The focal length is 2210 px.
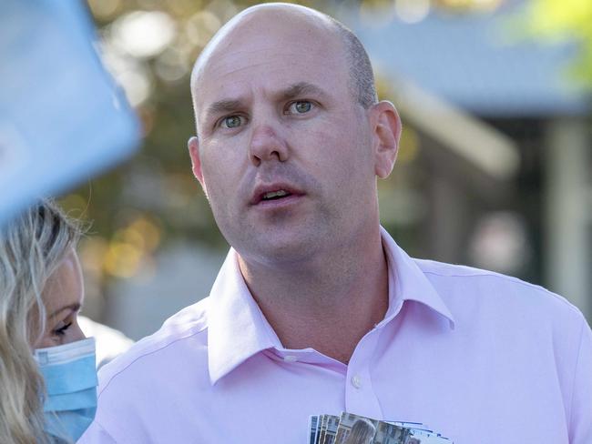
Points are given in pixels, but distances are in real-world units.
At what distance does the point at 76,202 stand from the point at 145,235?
1616 millimetres

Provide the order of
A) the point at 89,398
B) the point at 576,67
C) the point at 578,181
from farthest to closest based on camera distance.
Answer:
the point at 578,181
the point at 576,67
the point at 89,398

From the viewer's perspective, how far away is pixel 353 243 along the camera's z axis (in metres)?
5.90

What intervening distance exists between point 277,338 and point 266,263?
224mm

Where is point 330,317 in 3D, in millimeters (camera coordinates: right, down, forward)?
(90, 253, 5824)

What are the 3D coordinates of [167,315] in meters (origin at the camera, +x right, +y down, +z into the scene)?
(-1.84, 1.34, 31.66)

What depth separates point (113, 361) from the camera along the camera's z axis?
5656 mm

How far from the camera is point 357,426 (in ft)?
16.5

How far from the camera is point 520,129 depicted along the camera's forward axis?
33.6 m

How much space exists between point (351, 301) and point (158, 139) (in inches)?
421

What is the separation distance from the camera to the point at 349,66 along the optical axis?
238 inches

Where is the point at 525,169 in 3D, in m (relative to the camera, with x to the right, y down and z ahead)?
(3.50, -0.80, 33.66)

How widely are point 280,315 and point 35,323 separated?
98 centimetres

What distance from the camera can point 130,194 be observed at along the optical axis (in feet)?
56.2

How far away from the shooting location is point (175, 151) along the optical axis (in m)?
16.6

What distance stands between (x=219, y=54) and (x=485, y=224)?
28373 mm

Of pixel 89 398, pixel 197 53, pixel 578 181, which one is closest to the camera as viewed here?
pixel 89 398

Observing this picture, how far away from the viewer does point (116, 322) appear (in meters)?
20.3

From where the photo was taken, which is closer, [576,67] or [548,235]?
[576,67]

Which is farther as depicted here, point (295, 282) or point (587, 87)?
point (587, 87)

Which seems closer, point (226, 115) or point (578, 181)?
point (226, 115)

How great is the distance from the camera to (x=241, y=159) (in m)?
5.63

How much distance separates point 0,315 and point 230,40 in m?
1.47
